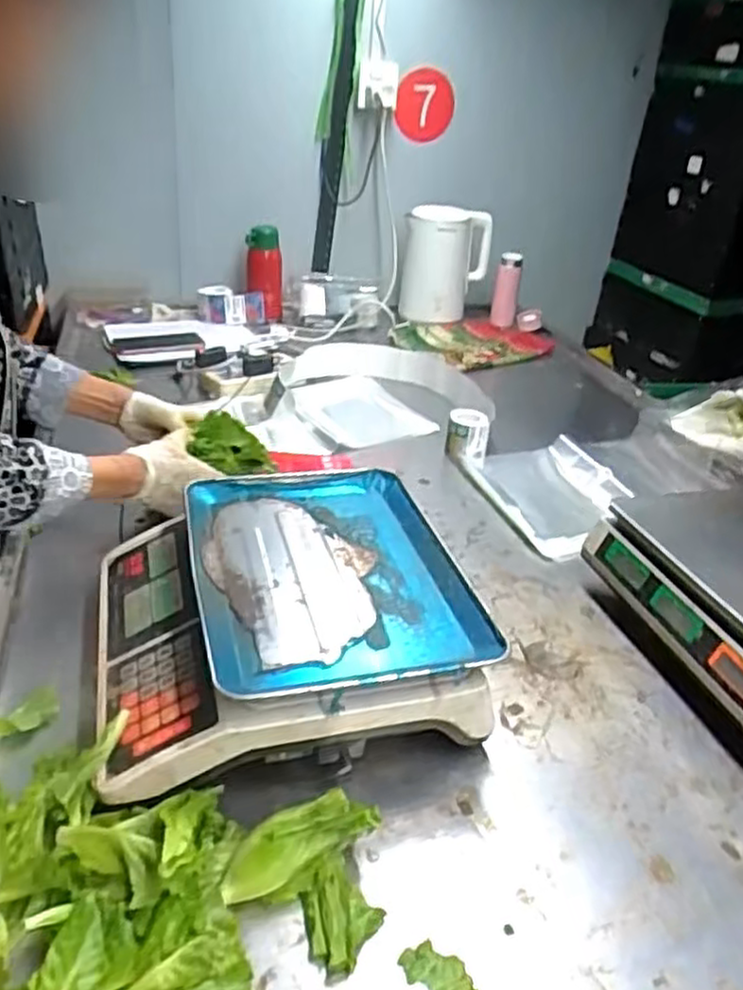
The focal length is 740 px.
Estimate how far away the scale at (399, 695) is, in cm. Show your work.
Opposite edges: (96, 645), (508, 645)
Actual span ≈ 38.8 cm
Span in the image = 508 − 96 = 412 px
Distance = focal length × actual span / span in the image = 740 × 38.8 / 412 = 69.7 cm
